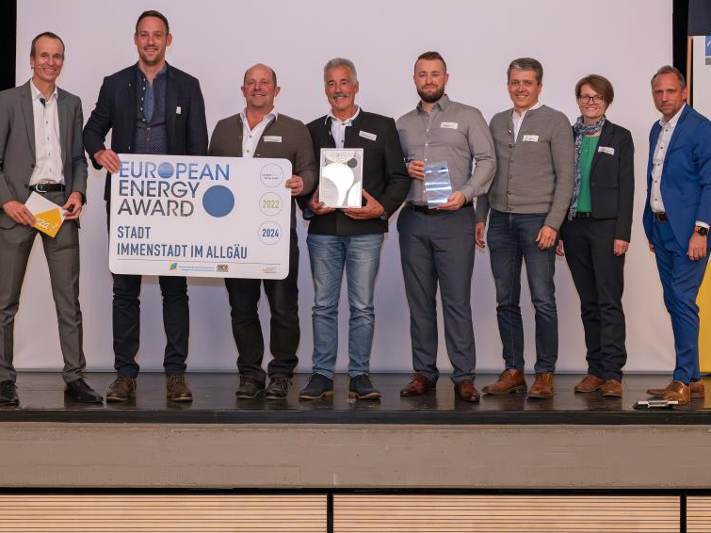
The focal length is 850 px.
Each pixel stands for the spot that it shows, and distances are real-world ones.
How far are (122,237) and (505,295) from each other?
1.95 m

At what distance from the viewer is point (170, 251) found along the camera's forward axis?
4.06m

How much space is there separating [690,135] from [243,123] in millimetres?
2194

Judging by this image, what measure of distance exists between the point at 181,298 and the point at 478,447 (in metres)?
1.59

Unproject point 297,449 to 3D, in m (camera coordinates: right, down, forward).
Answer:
(-0.25, 0.80, 3.70)

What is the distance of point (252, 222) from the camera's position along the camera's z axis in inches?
161

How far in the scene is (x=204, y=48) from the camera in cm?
558

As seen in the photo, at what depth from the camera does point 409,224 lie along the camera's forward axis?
168 inches

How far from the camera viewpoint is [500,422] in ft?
12.2

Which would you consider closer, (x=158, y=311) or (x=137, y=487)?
(x=137, y=487)

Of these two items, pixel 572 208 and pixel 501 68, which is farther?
pixel 501 68

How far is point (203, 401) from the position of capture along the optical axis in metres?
4.05

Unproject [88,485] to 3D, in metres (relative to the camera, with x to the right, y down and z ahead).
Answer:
(-1.15, 0.95, 3.68)

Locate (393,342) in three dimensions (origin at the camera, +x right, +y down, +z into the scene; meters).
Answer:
(0.25, 0.50, 5.58)

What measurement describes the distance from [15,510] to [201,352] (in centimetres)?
199

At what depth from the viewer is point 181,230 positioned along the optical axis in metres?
4.10

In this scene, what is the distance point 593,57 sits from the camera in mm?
5584

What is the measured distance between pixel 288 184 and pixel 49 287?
7.73 ft

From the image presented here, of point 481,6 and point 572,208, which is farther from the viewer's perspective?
point 481,6

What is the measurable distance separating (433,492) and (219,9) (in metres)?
3.46

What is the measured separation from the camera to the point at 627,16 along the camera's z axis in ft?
18.3
